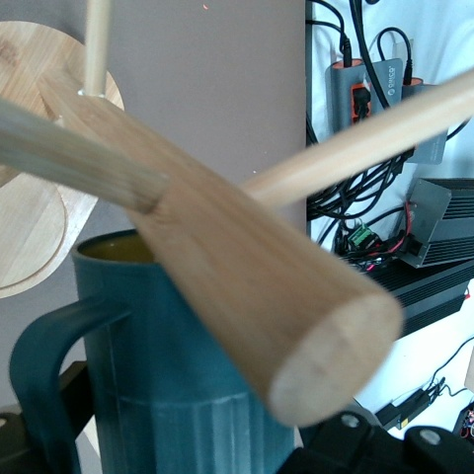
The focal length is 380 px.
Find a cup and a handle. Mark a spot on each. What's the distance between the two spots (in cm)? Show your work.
Cup: pixel (177, 410), depth: about 10.4 cm
Handle: pixel (40, 350), depth: about 8.7 cm
Offset in the image plane: about 3.6 cm
Depth offset = 10.4 - 8.7 = 1.7 cm
Total distance = sqrt(offset in the image plane^2 + depth offset^2) = sqrt(3.6^2 + 1.7^2) = 4.0 cm
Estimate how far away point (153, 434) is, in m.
0.11
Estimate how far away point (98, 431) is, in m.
0.12
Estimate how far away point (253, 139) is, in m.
0.38
